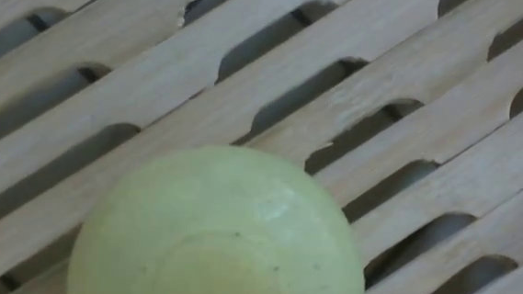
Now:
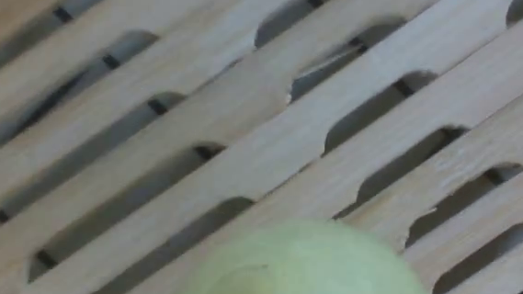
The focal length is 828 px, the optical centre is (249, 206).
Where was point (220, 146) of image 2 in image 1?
[105, 68]
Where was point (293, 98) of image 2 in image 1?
[186, 22]
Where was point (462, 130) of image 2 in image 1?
[361, 63]
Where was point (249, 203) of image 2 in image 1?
[135, 130]
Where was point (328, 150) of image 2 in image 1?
[222, 77]
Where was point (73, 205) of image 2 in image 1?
out of view
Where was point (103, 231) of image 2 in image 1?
out of view
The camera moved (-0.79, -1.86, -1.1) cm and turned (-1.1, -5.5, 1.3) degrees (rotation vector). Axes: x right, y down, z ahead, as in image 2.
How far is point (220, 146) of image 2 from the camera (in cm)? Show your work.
Same point in image 1: (105, 68)
Lens distortion: small
With the camera's turn undone = (105, 68) rotated by (1.1, 5.5, -1.3) degrees = (182, 56)
Disparity in y = 56 − 146 = -90 px
Pixels from centre = 56 − 206 = -150 px
Depth = (focal length × move down − pixels from centre × move ahead) / disparity = (828 × (-1.86) − (-150) × (-1.1)) / (-90) = (-1540.08 − 165) / (-90) = -1705.08 / (-90) = 18.9 cm
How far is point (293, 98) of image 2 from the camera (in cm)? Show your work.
Same point in image 1: (186, 22)
Lens distortion: small
With the camera's turn undone = (186, 22) rotated by (1.1, 5.5, -1.3) degrees = (261, 6)
Disparity in y = 6 − 98 = -92 px
Pixels from centre = 6 − 206 = -200 px
Depth = (focal length × move down − pixels from centre × move ahead) / disparity = (828 × (-1.86) − (-200) × (-1.1)) / (-92) = (-1540.08 − 220) / (-92) = -1760.08 / (-92) = 19.1 cm
